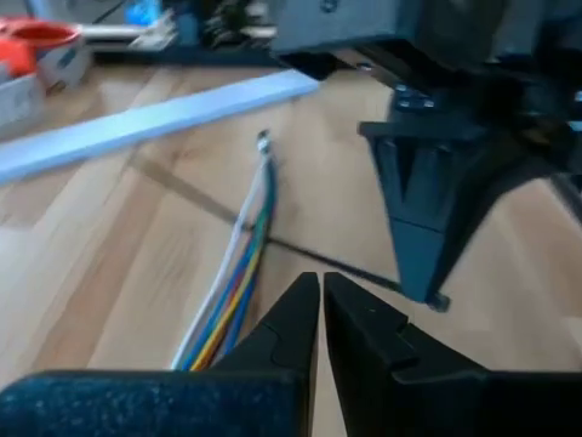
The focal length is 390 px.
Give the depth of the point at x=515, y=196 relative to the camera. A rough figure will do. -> 32cm.
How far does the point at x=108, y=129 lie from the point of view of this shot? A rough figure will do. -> 38cm.
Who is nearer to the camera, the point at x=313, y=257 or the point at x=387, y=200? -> The point at x=387, y=200.
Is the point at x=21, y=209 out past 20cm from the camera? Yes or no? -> Yes.
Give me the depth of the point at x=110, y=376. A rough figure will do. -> 3cm.
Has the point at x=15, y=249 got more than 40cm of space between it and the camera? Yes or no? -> No.
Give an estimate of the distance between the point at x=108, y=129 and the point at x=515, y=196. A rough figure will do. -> 37cm.
